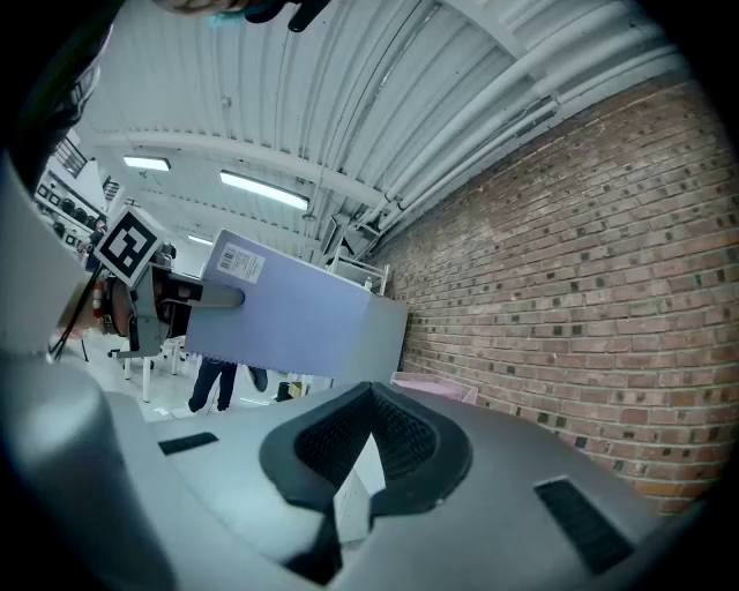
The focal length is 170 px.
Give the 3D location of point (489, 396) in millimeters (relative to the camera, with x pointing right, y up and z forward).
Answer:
(558, -481, 669)

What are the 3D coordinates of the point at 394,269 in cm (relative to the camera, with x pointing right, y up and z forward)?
(26.1, 30.2, 198.3)

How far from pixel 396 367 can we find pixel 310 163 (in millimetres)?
2260

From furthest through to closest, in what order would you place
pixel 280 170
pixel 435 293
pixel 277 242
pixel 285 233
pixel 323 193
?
pixel 277 242, pixel 285 233, pixel 323 193, pixel 280 170, pixel 435 293

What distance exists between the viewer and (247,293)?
209mm

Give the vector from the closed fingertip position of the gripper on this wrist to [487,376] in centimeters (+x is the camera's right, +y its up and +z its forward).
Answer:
(57.4, -34.4, 60.8)

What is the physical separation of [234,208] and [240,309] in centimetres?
394.2

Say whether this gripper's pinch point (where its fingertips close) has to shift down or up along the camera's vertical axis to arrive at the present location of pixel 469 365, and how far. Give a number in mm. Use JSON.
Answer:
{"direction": "down", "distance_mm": 322}

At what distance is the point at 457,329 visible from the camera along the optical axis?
0.98 meters

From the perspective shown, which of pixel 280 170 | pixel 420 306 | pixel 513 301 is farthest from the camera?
pixel 280 170

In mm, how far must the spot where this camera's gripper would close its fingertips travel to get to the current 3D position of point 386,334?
1187

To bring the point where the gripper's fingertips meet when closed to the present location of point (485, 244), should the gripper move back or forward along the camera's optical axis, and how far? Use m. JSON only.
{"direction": "forward", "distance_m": 0.831}

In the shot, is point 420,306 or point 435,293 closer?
point 435,293

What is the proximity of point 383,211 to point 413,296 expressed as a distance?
100.7 cm

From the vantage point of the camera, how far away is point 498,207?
89.0cm

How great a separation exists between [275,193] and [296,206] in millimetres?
290

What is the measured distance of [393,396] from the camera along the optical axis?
92mm

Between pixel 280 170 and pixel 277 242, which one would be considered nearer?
pixel 280 170

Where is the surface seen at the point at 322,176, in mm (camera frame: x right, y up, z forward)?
(-542, 1328, 1671)

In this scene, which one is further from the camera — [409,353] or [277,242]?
[277,242]

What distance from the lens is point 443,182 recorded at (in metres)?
1.22

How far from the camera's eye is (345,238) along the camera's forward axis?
2.53 m

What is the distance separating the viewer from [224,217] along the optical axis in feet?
9.51

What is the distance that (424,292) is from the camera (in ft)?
4.51

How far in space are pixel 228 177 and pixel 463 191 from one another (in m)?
2.49

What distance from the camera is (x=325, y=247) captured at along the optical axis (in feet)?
10.16

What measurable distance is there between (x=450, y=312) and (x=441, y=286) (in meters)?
0.22
